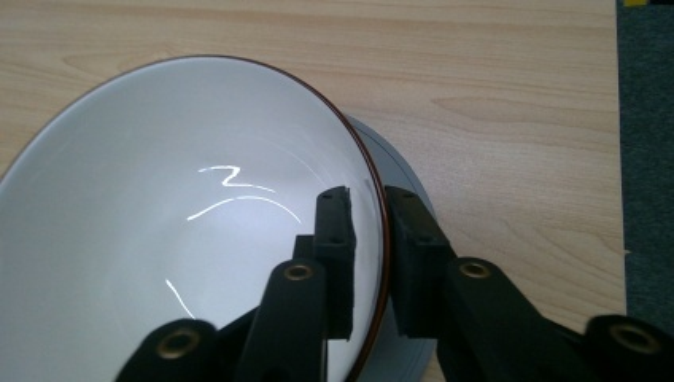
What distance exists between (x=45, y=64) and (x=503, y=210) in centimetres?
27.0

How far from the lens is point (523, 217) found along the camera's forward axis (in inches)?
5.65

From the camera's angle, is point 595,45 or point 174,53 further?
point 174,53

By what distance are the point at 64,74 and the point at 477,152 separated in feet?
0.778

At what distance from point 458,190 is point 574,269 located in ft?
0.176

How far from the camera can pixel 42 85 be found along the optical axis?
8.05 inches

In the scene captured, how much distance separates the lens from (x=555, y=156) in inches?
5.85

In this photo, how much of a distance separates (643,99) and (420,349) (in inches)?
34.81

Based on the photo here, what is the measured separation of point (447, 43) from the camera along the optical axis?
6.78 inches

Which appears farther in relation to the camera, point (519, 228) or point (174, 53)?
point (174, 53)

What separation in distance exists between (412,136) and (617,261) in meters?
0.095

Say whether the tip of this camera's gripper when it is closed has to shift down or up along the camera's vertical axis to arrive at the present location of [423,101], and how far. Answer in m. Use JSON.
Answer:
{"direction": "up", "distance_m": 0.049}

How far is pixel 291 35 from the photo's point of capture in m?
0.189

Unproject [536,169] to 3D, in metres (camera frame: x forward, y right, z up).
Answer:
(0.148, 0.086, 0.009)

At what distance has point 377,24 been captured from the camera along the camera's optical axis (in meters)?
0.182

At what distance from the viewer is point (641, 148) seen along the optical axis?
688mm

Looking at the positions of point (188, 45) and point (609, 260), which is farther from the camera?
point (188, 45)

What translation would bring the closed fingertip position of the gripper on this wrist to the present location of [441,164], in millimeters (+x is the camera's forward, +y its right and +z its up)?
(43, 38, 18)

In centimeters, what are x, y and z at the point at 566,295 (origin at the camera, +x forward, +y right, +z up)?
(13.3, 8.9, -4.1)

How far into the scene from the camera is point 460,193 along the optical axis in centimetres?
15.0

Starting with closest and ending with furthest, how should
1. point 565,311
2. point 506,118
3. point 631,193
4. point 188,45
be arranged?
point 565,311
point 506,118
point 188,45
point 631,193

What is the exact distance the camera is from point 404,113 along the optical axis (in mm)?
165

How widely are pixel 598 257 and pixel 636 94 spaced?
820 millimetres

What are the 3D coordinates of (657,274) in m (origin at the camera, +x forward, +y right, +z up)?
(0.620, 0.579, -0.151)

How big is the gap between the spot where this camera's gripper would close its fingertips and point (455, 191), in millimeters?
58

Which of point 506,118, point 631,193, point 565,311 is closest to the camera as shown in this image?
point 565,311

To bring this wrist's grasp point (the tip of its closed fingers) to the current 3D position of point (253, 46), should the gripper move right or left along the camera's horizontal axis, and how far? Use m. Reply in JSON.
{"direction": "left", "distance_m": 0.055}
